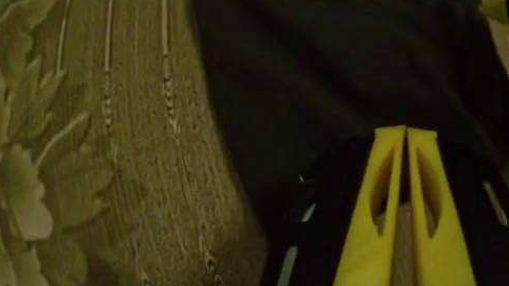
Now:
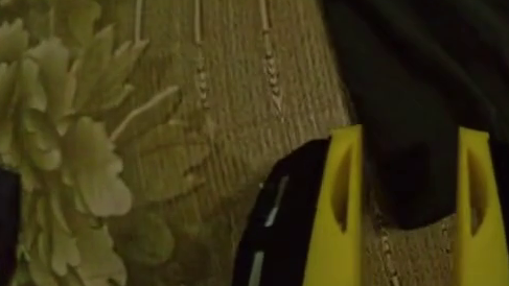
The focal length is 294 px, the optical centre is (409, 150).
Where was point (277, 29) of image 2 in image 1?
[176, 53]
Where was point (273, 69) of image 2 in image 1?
[170, 92]
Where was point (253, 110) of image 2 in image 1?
[151, 133]
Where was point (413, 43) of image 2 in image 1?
[305, 55]
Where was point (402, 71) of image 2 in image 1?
[295, 84]
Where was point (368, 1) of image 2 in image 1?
[261, 17]
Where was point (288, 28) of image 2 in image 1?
[186, 51]
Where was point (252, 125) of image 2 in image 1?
[150, 149]
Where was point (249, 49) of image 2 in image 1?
[149, 74]
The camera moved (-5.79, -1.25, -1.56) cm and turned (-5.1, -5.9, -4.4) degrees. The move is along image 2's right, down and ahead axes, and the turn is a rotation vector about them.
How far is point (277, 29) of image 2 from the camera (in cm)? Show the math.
Match in image 1: (176, 53)
Lens distortion: too large to triangulate
Depth ≈ 21.5 cm
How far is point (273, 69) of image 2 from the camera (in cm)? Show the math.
Match in image 1: (170, 92)
Lens distortion: too large to triangulate
Depth ≈ 21.3 cm
